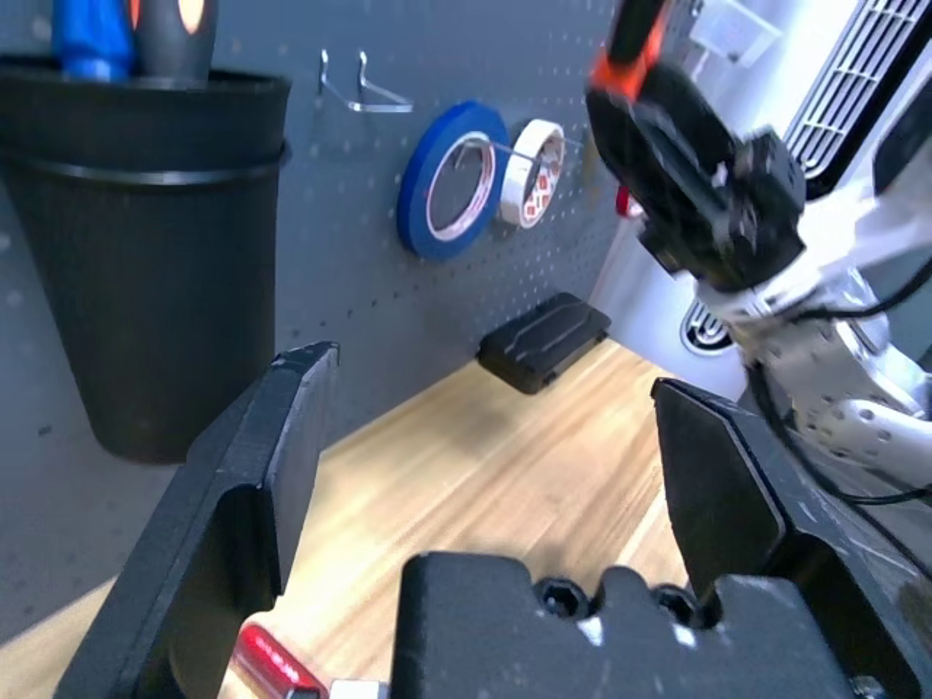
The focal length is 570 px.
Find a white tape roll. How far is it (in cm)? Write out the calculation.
Position in the image: (522, 207)
Endpoints: (515, 223), (549, 122)
Span in pixels = sqrt((549 - 515)**2 + (223 - 122)**2) = 107 px
True span ~ 8.4 cm
Distance = focal length * true span / span in pixels = 570 * 8.4 / 107 = 44.7 cm
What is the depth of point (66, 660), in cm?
31.9
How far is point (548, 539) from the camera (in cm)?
46.2
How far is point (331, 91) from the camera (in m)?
0.297
